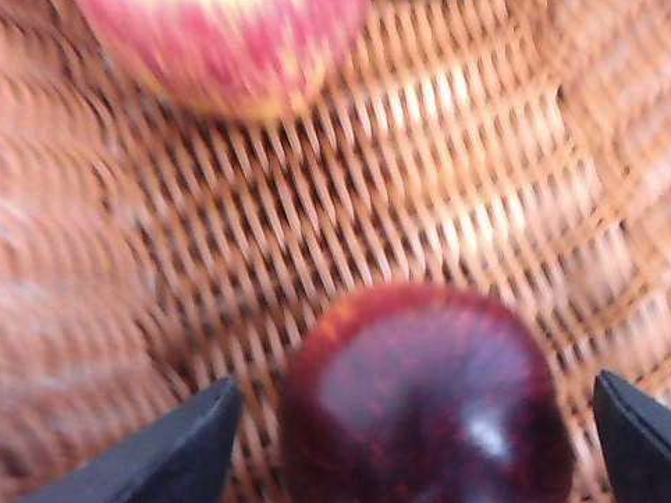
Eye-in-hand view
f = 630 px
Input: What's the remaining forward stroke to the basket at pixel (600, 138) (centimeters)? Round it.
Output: roughly 8 centimeters
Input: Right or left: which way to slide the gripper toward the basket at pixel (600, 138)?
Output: right
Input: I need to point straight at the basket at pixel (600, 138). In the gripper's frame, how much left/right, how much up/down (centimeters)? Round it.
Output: right: 5 centimeters, up: 3 centimeters
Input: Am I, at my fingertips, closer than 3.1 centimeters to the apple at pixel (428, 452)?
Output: yes
